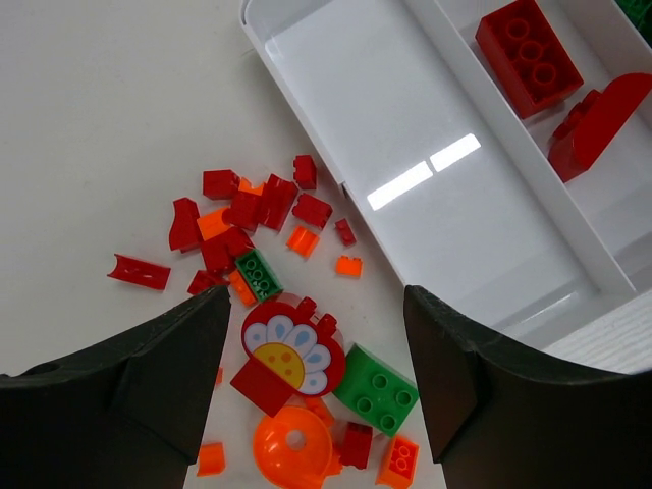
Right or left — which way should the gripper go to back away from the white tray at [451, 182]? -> left
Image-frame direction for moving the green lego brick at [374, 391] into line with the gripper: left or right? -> left
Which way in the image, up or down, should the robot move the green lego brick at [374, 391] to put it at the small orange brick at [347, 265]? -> up
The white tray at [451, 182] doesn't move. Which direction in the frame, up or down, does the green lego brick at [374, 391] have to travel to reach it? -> up
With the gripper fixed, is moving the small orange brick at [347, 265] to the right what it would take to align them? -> Nope
